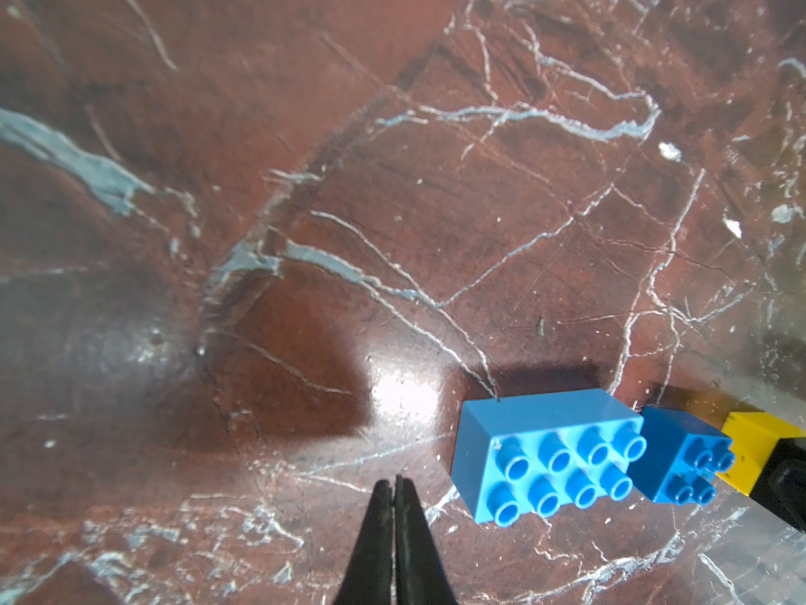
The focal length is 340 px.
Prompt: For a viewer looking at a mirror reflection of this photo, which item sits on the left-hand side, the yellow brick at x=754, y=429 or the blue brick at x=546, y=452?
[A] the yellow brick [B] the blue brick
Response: A

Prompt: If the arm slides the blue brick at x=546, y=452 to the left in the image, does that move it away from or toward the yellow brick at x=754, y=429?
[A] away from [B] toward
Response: A

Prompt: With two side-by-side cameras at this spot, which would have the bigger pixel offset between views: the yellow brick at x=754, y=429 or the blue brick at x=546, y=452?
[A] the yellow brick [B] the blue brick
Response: B

